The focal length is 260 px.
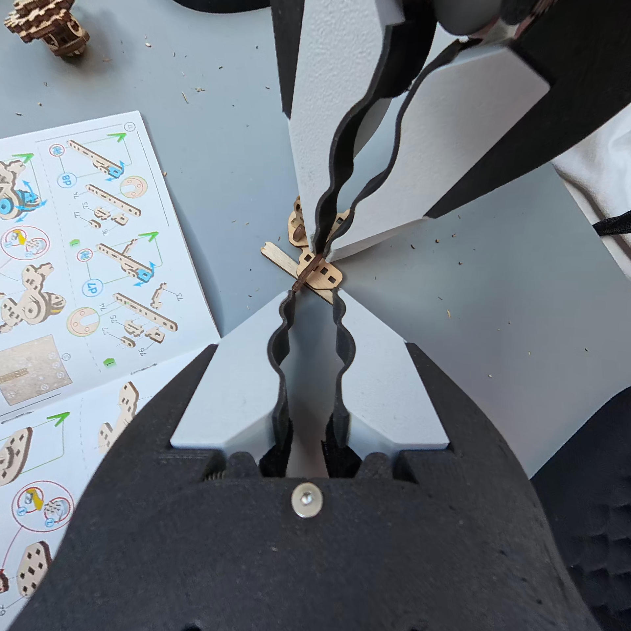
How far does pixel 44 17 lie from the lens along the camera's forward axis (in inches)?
5.48

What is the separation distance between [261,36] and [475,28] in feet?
0.597

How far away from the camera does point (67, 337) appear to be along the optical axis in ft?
0.437

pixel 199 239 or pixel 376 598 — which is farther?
pixel 199 239

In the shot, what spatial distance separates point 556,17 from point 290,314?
111 millimetres

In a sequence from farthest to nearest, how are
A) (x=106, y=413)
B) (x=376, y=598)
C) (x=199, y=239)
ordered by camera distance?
(x=199, y=239), (x=106, y=413), (x=376, y=598)

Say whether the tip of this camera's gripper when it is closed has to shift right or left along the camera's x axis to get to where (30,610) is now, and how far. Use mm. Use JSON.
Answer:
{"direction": "left", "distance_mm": 44}

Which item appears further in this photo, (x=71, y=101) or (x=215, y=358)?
(x=71, y=101)

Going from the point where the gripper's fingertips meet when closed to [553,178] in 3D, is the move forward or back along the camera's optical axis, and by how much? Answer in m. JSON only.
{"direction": "forward", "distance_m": 0.045}

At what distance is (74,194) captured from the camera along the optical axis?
150mm

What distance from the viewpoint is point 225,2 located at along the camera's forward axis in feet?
0.595

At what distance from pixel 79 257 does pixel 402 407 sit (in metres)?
0.176

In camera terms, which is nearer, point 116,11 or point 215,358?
point 215,358

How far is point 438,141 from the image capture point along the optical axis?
0.075m

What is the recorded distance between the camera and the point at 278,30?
0.250 ft

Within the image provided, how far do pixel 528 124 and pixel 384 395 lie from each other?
0.076m

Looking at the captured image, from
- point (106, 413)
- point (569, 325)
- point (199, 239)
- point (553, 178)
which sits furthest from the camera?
point (553, 178)

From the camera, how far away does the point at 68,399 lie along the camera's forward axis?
13.3 cm

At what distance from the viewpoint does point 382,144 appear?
0.185 m

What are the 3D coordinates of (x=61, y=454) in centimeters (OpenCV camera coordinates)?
(-11.6, 6.3, 12.0)

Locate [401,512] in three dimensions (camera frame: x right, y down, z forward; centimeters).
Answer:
(1.6, 3.6, 4.8)

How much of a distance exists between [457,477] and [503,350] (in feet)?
0.468

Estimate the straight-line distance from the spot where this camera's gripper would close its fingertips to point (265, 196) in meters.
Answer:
0.069

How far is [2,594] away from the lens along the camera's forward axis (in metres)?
0.109

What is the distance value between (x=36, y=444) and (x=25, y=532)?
0.114ft

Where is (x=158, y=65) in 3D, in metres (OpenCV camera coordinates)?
(-0.102, -0.163, 0.173)

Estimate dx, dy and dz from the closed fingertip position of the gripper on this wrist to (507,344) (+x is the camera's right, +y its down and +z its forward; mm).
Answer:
(124, 33, 16)
